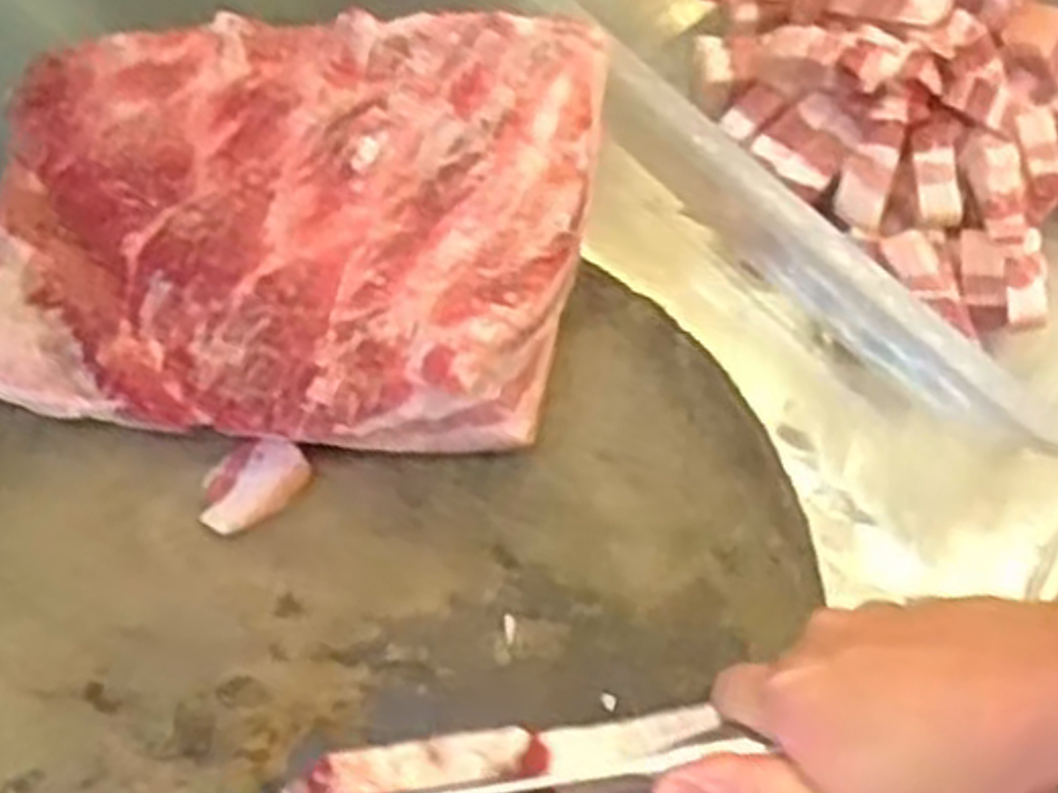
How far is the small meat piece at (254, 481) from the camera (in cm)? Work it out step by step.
Opposite edges: (201, 524), (300, 448)
True span ≈ 4.8 cm
Span in pixels = √((300 - 201)² + (524 - 448)²) = 125 px
Focal length ≈ 1440 px
Distance = focal length × true span / span in pixels = 1440 × 4.8 / 125 = 55.3 cm
